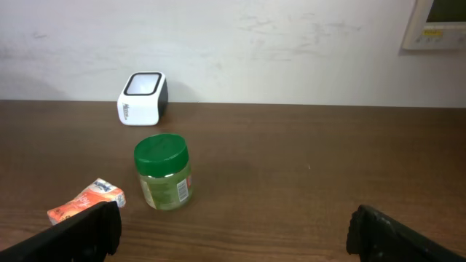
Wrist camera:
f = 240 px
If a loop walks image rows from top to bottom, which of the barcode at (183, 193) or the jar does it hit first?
The jar

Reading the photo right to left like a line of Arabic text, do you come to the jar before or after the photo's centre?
After

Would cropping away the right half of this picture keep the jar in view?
Yes

